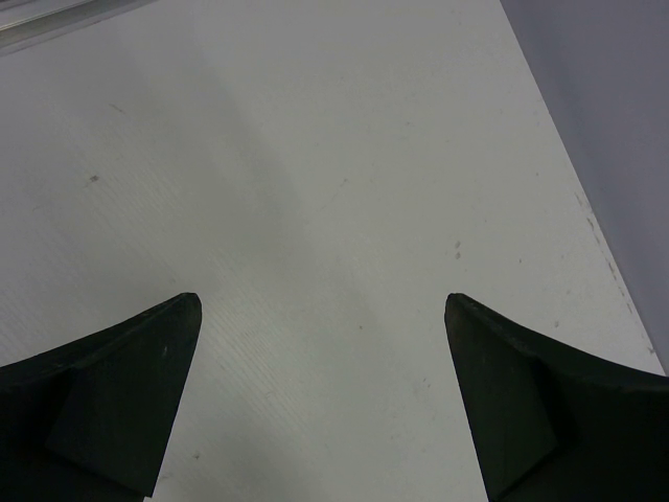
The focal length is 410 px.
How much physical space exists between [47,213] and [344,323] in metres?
0.217

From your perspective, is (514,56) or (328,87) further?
(514,56)

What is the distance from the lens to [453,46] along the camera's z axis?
424 mm

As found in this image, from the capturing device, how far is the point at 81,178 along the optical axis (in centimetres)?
24.9

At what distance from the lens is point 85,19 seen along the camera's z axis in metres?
0.258

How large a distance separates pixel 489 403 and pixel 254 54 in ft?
0.984

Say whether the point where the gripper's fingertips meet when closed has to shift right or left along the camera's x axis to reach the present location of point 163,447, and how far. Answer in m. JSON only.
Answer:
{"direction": "left", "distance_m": 0.045}

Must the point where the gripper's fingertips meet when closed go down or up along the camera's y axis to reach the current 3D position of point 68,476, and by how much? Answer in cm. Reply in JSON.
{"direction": "down", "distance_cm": 1.9}

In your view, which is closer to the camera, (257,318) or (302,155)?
(257,318)

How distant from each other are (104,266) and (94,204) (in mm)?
39

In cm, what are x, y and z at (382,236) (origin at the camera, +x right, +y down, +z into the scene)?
(3.6, -1.5, 36.1)

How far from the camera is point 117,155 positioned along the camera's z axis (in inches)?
10.22

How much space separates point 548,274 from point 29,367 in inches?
19.91

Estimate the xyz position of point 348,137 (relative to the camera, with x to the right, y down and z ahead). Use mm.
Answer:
(6, -100, 350)

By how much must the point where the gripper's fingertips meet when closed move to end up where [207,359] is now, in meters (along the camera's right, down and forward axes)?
(-0.084, 0.048, 0.131)

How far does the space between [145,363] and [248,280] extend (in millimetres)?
190

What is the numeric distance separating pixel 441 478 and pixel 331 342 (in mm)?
181

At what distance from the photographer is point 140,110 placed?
0.880ft

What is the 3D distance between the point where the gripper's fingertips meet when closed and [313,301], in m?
0.176

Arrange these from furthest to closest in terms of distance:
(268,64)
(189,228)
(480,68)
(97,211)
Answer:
(480,68)
(268,64)
(189,228)
(97,211)

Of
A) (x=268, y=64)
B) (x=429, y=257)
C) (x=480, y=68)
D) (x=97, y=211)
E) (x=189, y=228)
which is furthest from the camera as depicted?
(x=480, y=68)

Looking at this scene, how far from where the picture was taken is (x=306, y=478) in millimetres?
310

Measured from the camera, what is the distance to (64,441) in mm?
77

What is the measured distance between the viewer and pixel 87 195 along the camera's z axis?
0.819 feet

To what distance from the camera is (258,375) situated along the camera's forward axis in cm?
29.6

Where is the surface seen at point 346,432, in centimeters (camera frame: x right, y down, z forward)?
(0.4, 14.5, 33.0)

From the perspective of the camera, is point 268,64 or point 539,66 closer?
point 268,64
